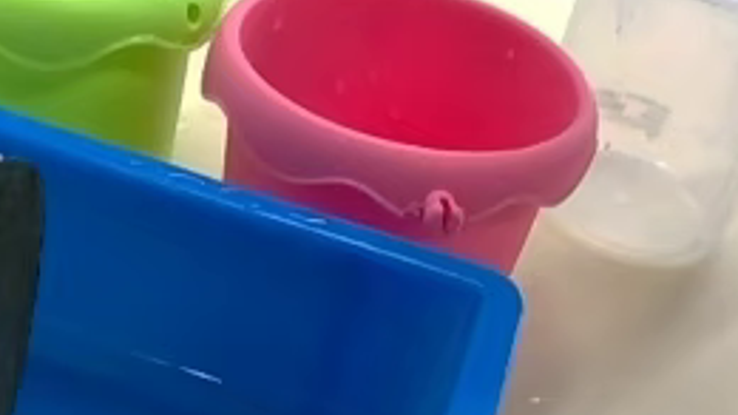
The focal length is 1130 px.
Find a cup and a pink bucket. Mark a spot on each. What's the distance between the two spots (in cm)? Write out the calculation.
Cup: at (708, 9), depth ≈ 39.3 cm
Pink bucket: at (387, 103), depth ≈ 38.8 cm
Offset across the image ≈ 11.8 cm
Depth offset = 39.3 − 38.8 = 0.5 cm
Distance = √(offset across the image² + depth offset²) = √(11.8² + 0.5²) = 11.8 cm
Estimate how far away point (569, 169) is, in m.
0.318
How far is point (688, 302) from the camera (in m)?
0.428
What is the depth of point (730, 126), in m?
0.421
